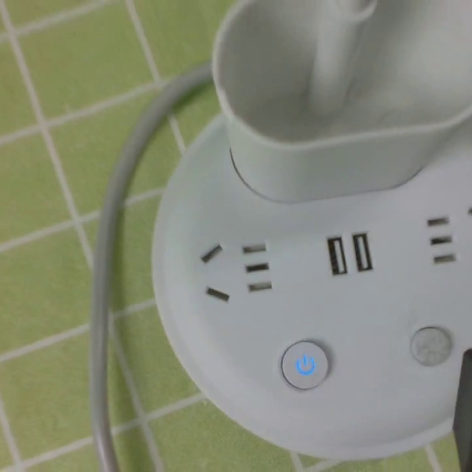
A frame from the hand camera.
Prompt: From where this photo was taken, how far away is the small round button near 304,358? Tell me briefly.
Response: 198 millimetres or so.

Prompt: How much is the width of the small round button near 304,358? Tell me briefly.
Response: Around 16 millimetres, I'd say.

